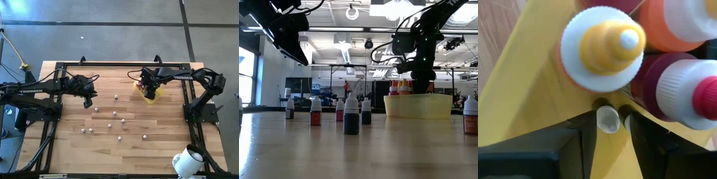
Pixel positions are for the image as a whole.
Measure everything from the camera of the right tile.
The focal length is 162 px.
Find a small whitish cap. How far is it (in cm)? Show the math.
Location: (608, 119)
Edges: (608, 106), (608, 133)
Apparent span = 133 - 106 = 27 px
Actual span ~ 2.0 cm
Depth = focal length * actual span / apparent span = 162 * 2.0 / 27 = 12.0 cm
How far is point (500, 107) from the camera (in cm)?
14.5
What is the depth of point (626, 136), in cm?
16.7
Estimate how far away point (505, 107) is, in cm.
14.5
